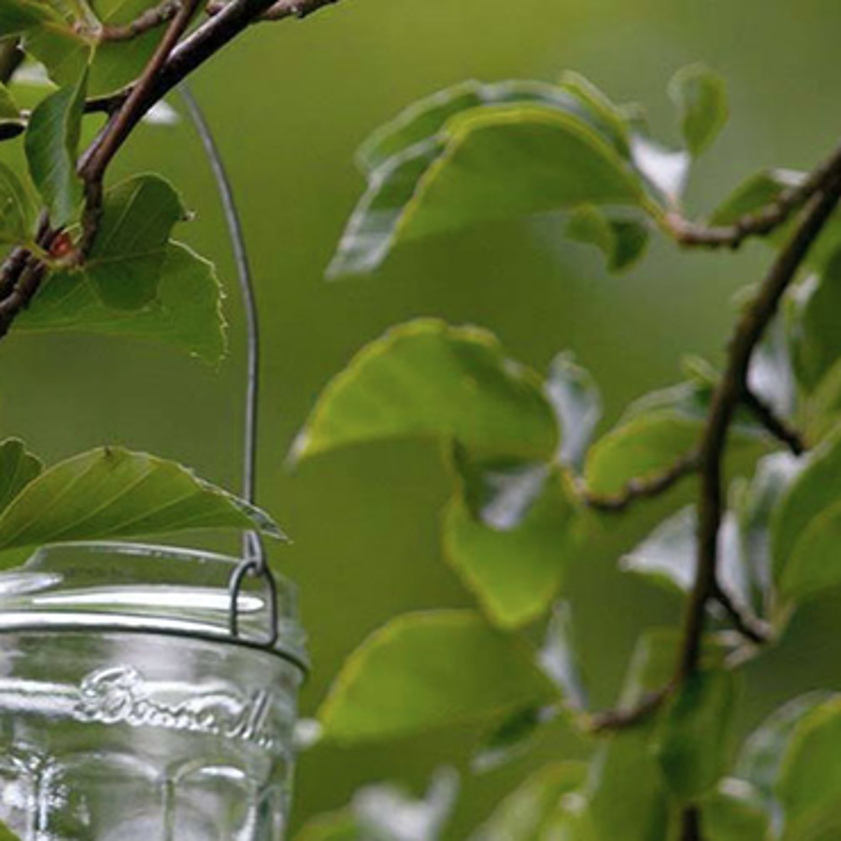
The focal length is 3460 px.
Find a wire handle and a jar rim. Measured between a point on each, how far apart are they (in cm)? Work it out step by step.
Wire handle: pixel (253, 380), depth: about 69.3 cm
Jar rim: pixel (114, 601), depth: about 65.3 cm
Gap across the image: about 5.3 cm
Depth gap = 69.3 - 65.3 = 4.0 cm
Distance = sqrt(gap across the image^2 + depth gap^2) = sqrt(5.3^2 + 4.0^2) = 6.6 cm
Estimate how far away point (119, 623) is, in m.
0.649
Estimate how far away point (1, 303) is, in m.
0.538
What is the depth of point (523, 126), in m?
0.738
